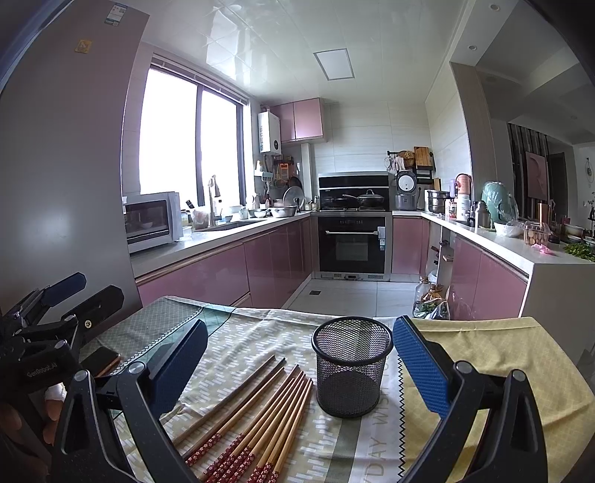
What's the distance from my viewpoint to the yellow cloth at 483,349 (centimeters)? ~26.7 cm
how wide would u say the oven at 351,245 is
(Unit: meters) ~0.836 m
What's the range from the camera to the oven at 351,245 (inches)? ~97.9 in
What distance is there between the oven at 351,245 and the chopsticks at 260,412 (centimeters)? ~236.8 cm
